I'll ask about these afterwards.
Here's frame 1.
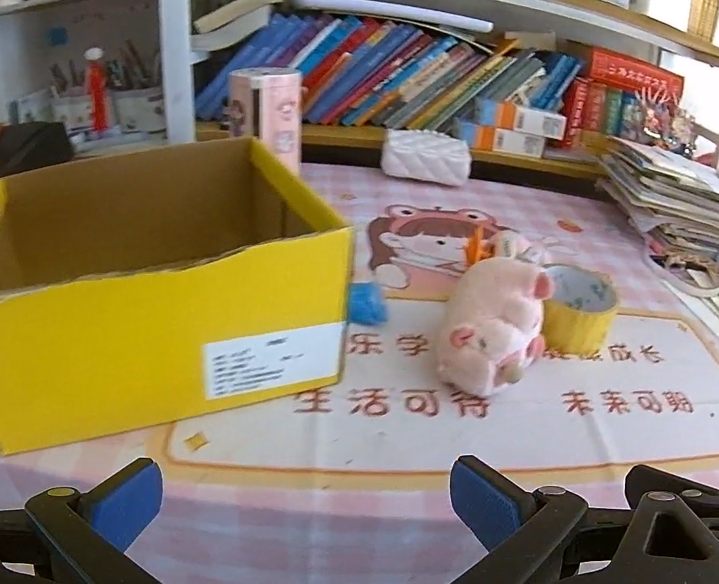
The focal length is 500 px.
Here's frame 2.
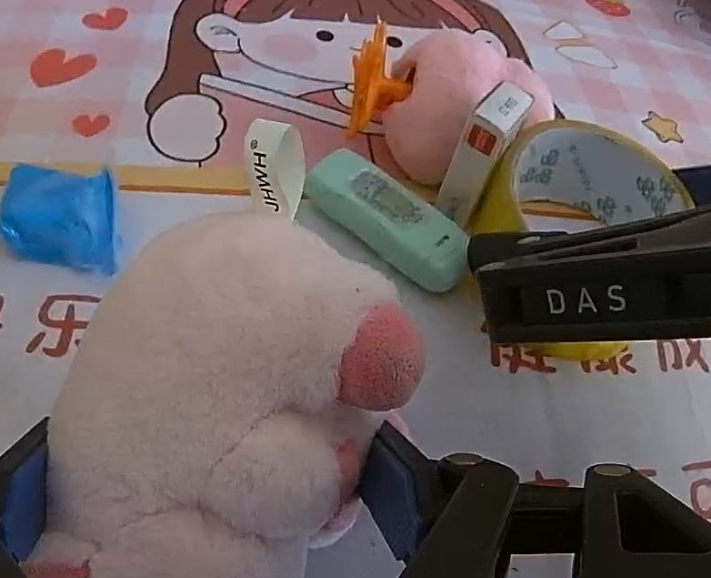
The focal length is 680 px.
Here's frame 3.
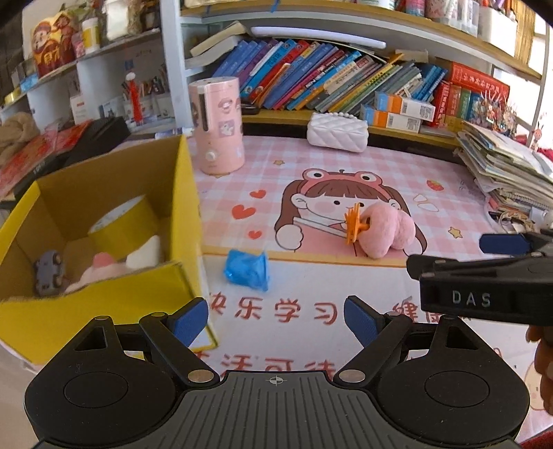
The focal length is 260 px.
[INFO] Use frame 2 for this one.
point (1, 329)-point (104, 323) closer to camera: Point (104, 323)
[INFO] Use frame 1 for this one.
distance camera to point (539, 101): 77 cm
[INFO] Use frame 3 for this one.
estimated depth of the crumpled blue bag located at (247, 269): 25 cm
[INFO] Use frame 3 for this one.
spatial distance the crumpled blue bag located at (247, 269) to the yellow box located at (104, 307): 14 cm
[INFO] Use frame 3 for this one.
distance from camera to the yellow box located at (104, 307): 13 cm
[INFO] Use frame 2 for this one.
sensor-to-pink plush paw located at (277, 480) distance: 11 cm
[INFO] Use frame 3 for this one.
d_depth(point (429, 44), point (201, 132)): 11 cm
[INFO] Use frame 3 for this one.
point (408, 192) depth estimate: 39 cm
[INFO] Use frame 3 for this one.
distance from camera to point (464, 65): 42 cm
